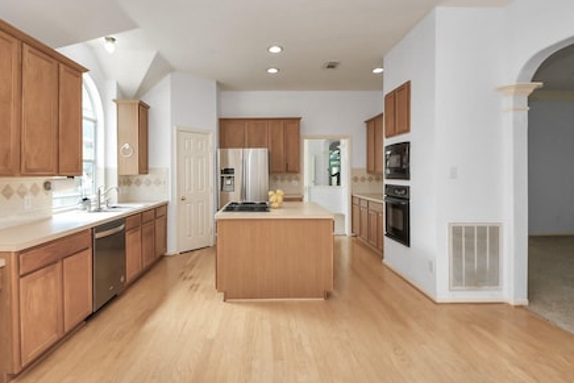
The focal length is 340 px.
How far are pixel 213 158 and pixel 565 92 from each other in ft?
22.1

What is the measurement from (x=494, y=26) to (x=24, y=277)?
174 inches

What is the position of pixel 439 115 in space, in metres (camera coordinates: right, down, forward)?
(1.47, -0.76, 3.36)

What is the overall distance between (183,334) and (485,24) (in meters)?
3.95

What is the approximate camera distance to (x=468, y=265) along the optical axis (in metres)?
3.48

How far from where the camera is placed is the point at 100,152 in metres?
4.61

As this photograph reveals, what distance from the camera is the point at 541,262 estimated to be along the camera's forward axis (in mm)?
4937

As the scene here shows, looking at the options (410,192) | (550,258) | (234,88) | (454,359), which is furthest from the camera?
(234,88)

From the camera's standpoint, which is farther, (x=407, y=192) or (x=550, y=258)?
(x=550, y=258)

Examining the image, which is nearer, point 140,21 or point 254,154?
point 140,21

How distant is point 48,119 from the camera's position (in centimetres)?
257

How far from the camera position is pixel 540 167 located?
22.2 feet

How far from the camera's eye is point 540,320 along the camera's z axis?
3.13 metres

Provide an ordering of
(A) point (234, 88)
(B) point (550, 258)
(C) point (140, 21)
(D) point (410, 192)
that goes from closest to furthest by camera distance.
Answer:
(C) point (140, 21)
(D) point (410, 192)
(B) point (550, 258)
(A) point (234, 88)

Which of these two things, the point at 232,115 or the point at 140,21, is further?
the point at 232,115

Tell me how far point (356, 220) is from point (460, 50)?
380 centimetres

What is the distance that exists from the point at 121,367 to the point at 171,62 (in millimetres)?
3892

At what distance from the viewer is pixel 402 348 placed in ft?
8.53

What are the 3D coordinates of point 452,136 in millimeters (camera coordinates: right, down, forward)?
(1592, -555, 3372)

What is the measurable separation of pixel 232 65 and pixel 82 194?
2.69 meters

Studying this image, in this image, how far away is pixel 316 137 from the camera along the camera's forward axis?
651 centimetres

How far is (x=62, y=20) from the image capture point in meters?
2.83

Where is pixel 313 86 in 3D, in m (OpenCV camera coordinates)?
(0.48, -1.97, 6.16)
